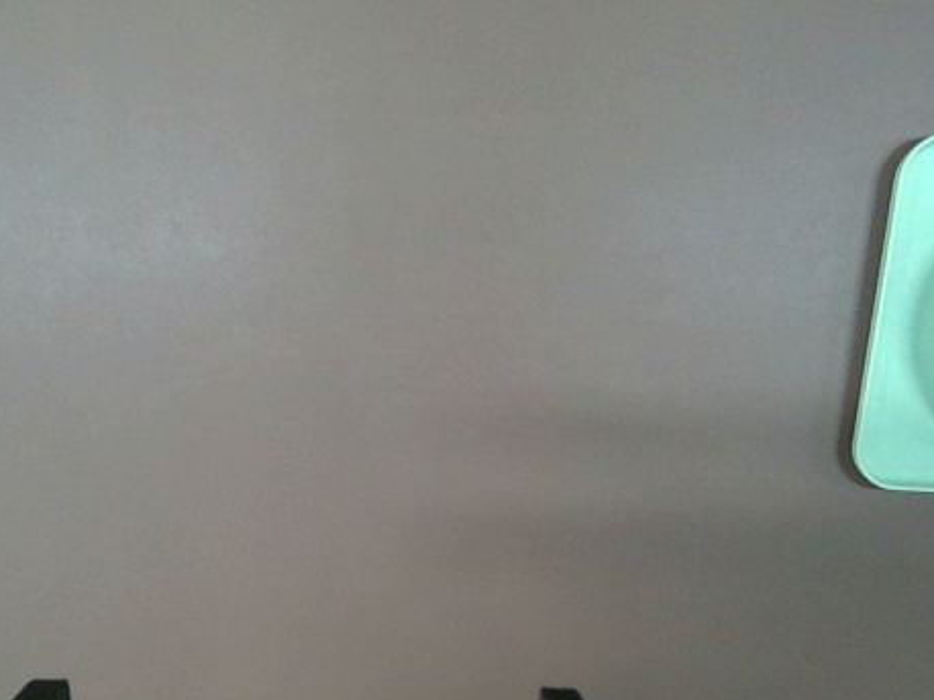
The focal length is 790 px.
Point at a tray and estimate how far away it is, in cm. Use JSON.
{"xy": [922, 439], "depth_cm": 60.5}
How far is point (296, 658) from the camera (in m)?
0.637
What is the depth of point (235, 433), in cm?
61.4
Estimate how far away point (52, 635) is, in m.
0.637
